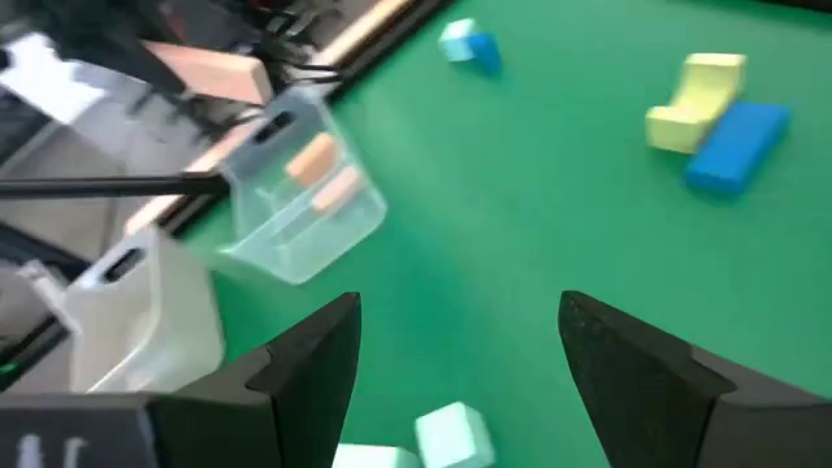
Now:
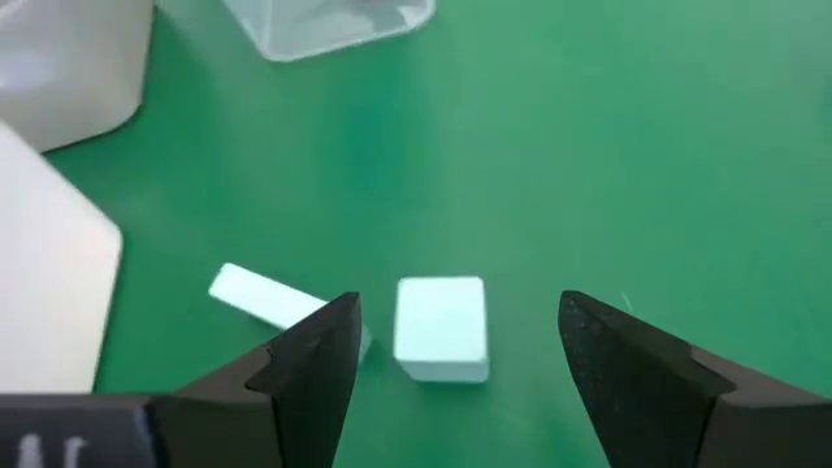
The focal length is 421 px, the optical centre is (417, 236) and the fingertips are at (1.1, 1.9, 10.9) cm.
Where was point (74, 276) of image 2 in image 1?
out of view
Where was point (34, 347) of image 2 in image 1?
out of view
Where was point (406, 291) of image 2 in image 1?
[419, 426]
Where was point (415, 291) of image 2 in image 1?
[424, 424]
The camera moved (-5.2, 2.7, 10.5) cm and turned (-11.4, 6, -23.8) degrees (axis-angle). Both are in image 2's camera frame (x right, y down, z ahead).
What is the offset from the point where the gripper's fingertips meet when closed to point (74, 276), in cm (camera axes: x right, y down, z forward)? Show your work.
In image 1: out of view, so can't triangulate
Depth ≈ 18.2 cm
Right of the camera ≈ -15.1 cm
Down from the camera ≈ 1.7 cm
From the fingertips = (right, down, depth) - fingertips = (-15.1, 1.7, 18.2) - (1.1, 1.9, 10.9) = (-16.2, -0.2, 7.3) cm
Between the fingers? no
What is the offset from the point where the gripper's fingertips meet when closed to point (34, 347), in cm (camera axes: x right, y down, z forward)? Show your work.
In image 1: out of view, so can't triangulate
Depth ≈ 15.7 cm
Right of the camera ≈ -14.5 cm
Down from the camera ≈ 4.2 cm
From the fingertips = (right, down, depth) - fingertips = (-14.5, 4.2, 15.7) - (1.1, 1.9, 10.9) = (-15.6, 2.3, 4.8) cm
Between the fingers? no
